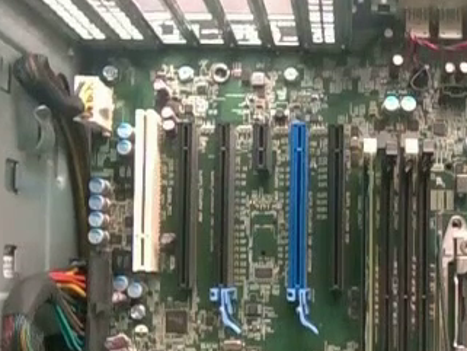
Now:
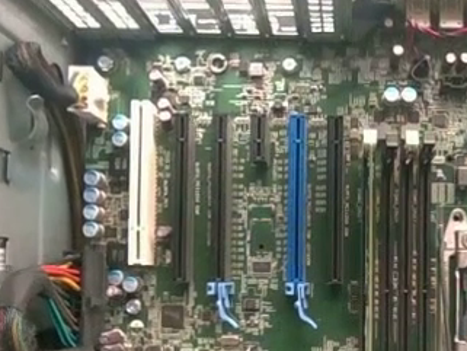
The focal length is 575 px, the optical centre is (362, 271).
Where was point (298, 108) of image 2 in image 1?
[300, 117]
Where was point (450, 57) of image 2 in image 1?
[449, 67]
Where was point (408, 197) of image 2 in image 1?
[407, 204]
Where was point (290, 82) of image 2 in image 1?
[291, 91]
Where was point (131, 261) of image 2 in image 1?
[136, 267]
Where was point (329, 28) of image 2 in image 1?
[330, 38]
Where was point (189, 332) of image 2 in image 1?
[193, 337]
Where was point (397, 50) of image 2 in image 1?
[397, 59]
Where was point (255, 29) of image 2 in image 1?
[257, 39]
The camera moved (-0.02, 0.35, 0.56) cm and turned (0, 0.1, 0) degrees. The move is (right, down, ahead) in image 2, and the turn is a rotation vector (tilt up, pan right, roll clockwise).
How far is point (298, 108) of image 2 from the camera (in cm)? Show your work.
Same point in image 1: (300, 117)
Lens distortion: small
Corrected for the turn = (300, 117) rotated by (0, -0.1, 0) degrees = (299, 117)
Disparity in y = 117 − 108 = 9 px, too small to triangulate
Depth ≈ 31.9 cm
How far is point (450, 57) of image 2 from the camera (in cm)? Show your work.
Same point in image 1: (449, 67)
Lens distortion: small
Corrected for the turn = (449, 67) rotated by (0, -0.1, 0) degrees = (448, 67)
Disparity in y = 67 − 57 = 10 px
Pixels from centre = 67 − 271 = -204 px
Depth = (focal length × move down − pixels from centre × move ahead) / disparity = (575 × 0.35 − (-204) × 0.56) / 10 = (201.25 − (-114.24)) / 10 = 315.49 / 10 = 31.5 cm
